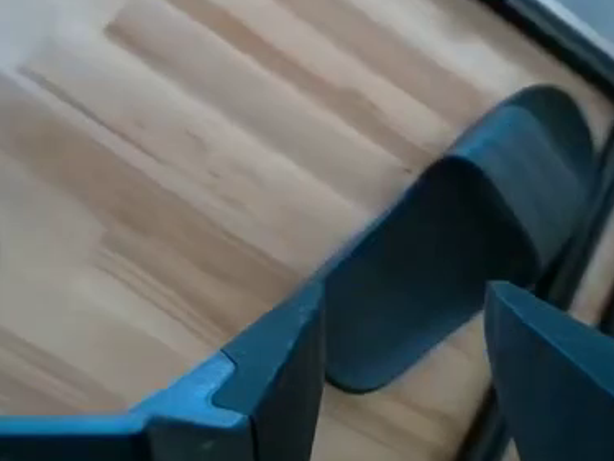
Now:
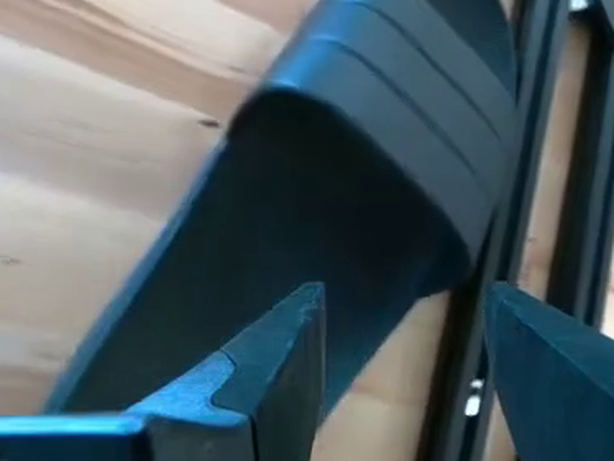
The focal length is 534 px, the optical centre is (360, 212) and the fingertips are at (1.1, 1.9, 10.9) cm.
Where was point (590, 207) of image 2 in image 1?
out of view
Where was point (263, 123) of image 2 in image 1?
[442, 174]
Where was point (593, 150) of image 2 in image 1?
out of view
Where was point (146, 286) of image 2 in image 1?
[357, 250]
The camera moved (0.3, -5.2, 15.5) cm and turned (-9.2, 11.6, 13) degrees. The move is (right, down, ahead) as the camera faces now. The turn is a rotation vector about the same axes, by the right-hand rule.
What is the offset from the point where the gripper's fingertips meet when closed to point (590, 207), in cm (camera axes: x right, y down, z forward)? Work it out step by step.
In image 1: out of view, so can't triangulate
Depth by eye ~ 26.4 cm
Right of the camera = (x - centre x) * depth / focal length = (590 - 360) * 26.4 / 534 = 11.4 cm
Down from the camera = (y - centre y) * depth / focal length = (207 - 212) * 26.4 / 534 = -0.2 cm
From the fingertips = (right, down, depth) - fingertips = (11.4, -0.2, 26.4) - (1.1, 1.9, 10.9) = (10.3, -2.1, 15.5) cm
Between the fingers? no
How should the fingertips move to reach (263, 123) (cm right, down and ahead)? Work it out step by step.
In image 1: (442, 174)
Lens distortion: small
With the camera's turn undone = (442, 174) rotated by (9.2, -11.6, -13) degrees = (314, 82)
Shift in x = 314 - 263 = 51 px
Pixels from centre = 314 - 360 = -46 px
Depth = (focal length * move right - pixels from centre * move ahead) / shift = (534 * 0.3 - (-46) * 15.5) / 51 = (160.2 - (-713)) / 51 = 873.2 / 51 = 17.1 cm
Right of the camera = (x - centre x) * depth / focal length = (263 - 360) * 17.1 / 534 = -3.1 cm
Down from the camera = (y - centre y) * depth / focal length = (123 - 212) * 17.1 / 534 = -2.9 cm
From the fingertips = (right, down, depth) - fingertips = (-3.1, -2.9, 17.1) - (1.1, 1.9, 10.9) = (-4.2, -4.8, 6.2) cm
Between the fingers? no
